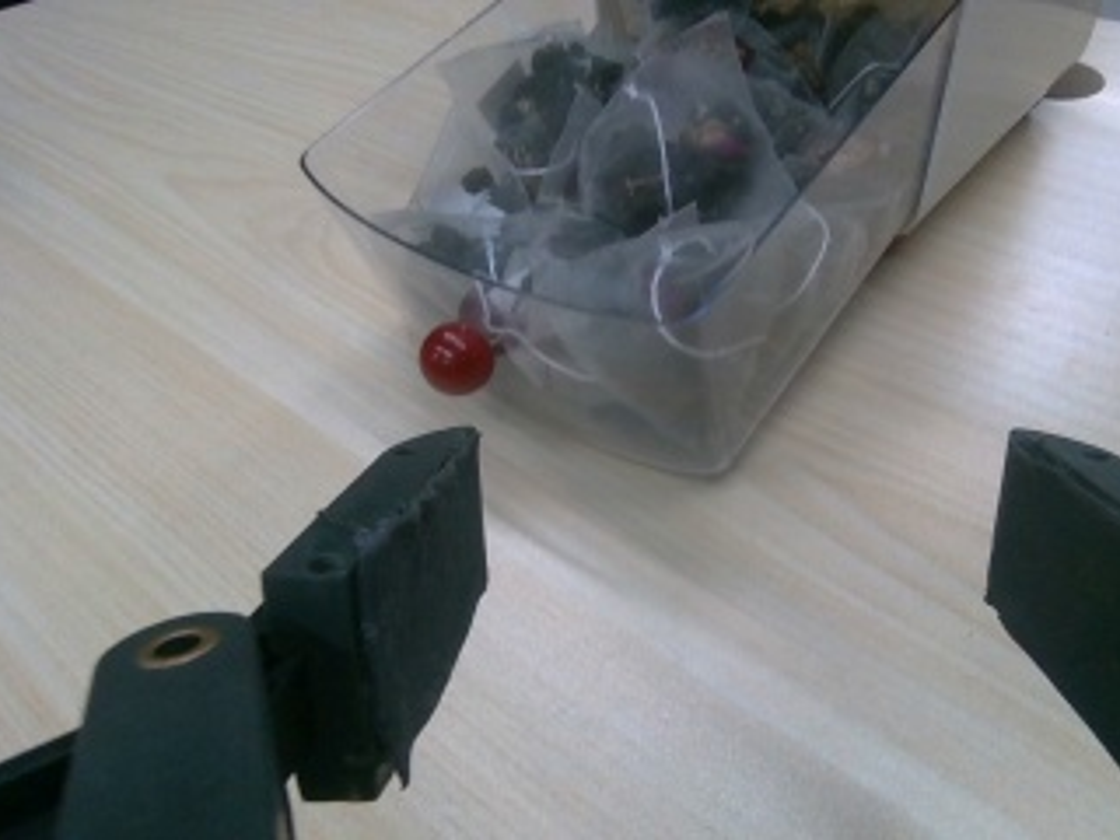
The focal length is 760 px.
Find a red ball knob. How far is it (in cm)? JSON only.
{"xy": [460, 344], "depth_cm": 17.4}
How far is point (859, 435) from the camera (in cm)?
19.9
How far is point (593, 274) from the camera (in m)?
0.162
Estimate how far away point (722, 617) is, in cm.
16.5
